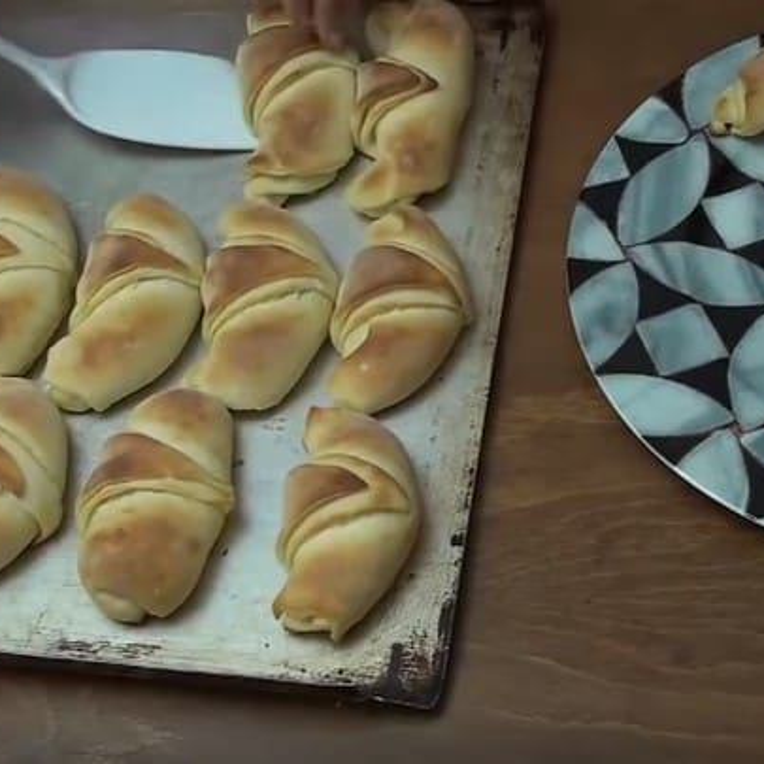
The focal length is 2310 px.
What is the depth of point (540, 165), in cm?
114.4
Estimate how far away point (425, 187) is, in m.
1.125
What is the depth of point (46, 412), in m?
1.064
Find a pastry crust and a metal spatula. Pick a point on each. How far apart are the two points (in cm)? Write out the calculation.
Pastry crust: at (155, 506), depth ≈ 101.0 cm
Metal spatula: at (140, 93), depth ≈ 118.9 cm
Gap in the image plane ≈ 20.5 cm
Depth gap = 118.9 − 101.0 = 17.9 cm
Distance = √(gap in the image plane² + depth gap²) = √(20.5² + 17.9²) = 27.2 cm
